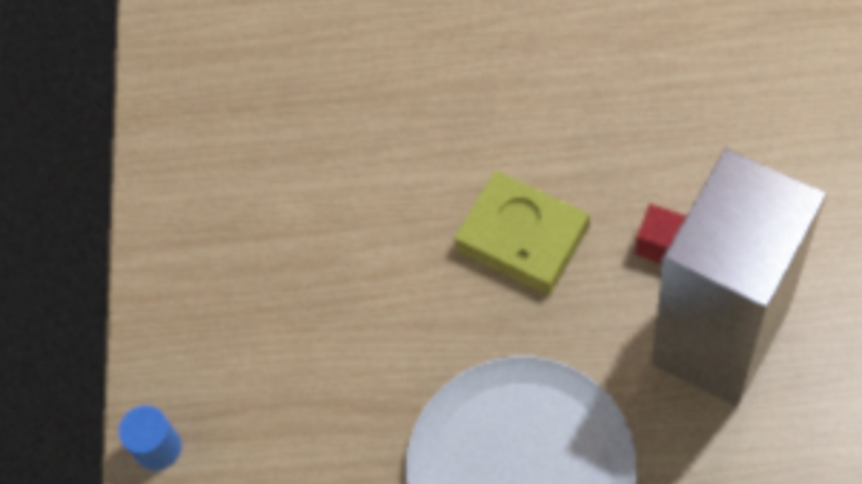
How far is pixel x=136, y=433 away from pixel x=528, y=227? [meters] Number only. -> 0.29
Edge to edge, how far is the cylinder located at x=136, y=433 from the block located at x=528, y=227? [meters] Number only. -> 0.22
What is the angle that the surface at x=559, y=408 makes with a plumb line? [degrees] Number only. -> 88
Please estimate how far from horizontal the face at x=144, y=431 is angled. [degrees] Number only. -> 1
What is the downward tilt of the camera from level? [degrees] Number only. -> 65
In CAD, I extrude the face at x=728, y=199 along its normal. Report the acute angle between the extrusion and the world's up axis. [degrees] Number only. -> 0
